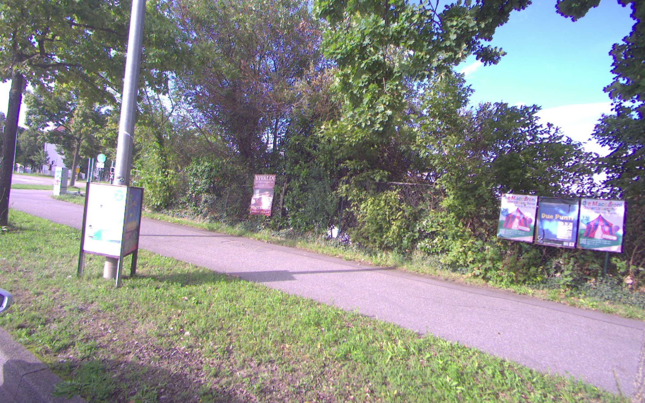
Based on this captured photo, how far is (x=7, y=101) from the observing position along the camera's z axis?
679 cm

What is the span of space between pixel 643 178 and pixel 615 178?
146cm

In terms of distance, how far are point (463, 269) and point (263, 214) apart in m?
5.65

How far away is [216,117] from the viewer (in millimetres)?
10310

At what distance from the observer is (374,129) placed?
158 inches

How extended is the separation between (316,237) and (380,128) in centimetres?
514

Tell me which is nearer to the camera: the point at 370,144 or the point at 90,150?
the point at 370,144

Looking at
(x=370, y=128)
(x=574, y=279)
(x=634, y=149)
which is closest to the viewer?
(x=370, y=128)

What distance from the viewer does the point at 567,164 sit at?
6.46 metres

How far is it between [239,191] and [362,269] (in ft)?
18.8

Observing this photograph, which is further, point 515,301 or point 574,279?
point 574,279

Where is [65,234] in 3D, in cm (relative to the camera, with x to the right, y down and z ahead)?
(-557, 51, 713)

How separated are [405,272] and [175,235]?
595 centimetres

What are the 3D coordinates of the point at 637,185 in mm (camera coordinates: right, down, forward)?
(5410, -411, 5718)

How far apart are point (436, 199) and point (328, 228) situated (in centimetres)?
288

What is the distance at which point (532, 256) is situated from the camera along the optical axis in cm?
624

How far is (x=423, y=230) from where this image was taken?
743 cm

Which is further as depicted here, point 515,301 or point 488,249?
point 488,249

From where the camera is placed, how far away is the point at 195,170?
37.9 ft

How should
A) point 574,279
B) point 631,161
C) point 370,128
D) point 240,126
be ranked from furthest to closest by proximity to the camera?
point 240,126, point 631,161, point 574,279, point 370,128

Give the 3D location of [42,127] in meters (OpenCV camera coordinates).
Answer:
(-22.07, -6.28, 26.03)

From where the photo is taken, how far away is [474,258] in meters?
6.64

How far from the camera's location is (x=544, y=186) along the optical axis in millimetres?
6334
